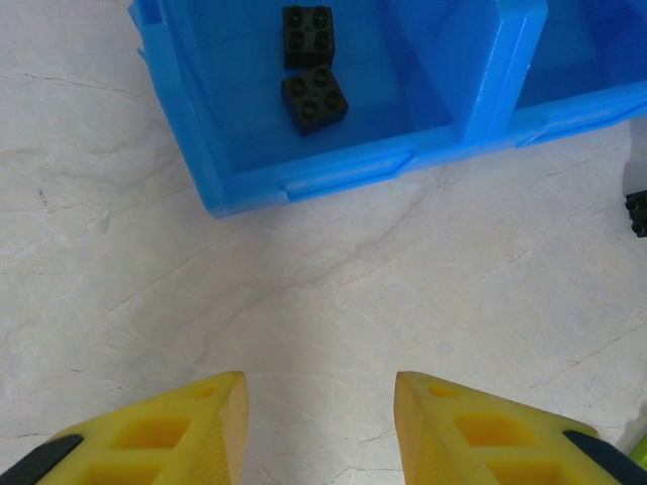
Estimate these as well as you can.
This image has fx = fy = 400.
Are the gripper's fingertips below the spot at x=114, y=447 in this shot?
no
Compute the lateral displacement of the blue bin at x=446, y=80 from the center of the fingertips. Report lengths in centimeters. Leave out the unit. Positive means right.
6.9
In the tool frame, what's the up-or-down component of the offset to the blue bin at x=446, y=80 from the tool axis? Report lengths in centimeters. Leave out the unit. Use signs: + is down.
-5.8
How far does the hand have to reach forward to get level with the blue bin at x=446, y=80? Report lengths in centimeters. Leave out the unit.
16.0
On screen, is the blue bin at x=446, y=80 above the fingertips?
yes
